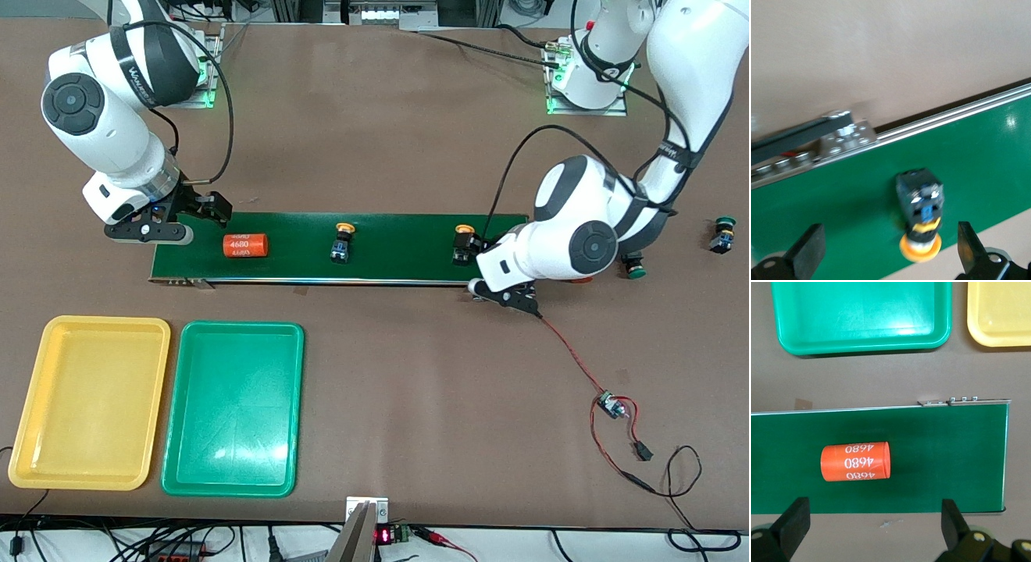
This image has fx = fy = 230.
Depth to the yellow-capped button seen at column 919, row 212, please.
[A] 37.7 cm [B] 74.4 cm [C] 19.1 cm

C

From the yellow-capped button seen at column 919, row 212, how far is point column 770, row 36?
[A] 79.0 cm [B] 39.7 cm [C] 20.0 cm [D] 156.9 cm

C

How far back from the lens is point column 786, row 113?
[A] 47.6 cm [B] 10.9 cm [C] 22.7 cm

C

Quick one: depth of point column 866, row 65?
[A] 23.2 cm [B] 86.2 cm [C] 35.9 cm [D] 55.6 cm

A

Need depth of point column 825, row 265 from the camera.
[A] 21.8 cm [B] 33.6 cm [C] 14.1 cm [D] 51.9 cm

A

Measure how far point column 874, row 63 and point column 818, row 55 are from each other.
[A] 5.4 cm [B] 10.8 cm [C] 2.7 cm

A

